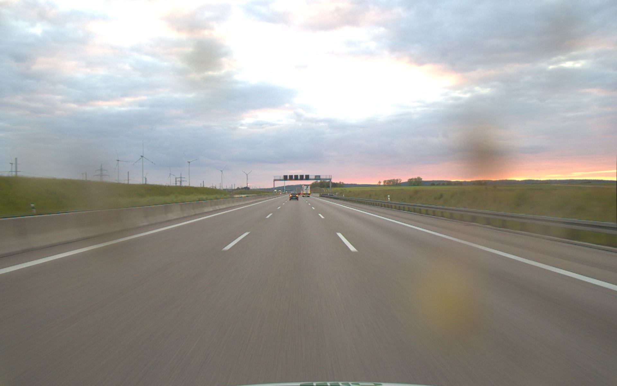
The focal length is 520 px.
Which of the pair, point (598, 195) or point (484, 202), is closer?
point (598, 195)

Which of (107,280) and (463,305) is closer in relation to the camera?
(463,305)

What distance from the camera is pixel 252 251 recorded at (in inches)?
524

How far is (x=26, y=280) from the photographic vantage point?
876cm

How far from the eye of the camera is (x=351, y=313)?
21.6 feet

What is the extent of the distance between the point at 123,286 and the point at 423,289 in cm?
478

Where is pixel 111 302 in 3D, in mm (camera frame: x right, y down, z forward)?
(-2752, 1466, 7081)

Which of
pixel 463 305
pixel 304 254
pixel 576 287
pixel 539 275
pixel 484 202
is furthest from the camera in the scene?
pixel 484 202

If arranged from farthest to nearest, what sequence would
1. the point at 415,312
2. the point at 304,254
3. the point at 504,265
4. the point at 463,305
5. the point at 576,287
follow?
the point at 304,254, the point at 504,265, the point at 576,287, the point at 463,305, the point at 415,312

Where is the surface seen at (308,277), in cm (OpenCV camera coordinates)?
(-9, 149, 922)

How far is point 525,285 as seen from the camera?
28.6ft

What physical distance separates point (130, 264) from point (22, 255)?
328cm

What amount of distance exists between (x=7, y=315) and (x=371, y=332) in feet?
14.8

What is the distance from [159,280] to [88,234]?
887cm

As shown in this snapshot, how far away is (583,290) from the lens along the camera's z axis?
833cm

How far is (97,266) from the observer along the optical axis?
10.5 metres

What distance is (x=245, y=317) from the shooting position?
6.29 m

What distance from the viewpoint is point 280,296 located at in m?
7.62

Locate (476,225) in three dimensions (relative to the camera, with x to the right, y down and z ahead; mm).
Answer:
(7814, 1632, 24870)

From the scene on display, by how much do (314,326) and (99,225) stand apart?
13.9 metres

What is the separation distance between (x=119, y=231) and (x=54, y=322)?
13.9 meters

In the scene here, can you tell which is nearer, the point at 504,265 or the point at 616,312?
the point at 616,312

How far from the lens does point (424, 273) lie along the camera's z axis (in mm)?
9868
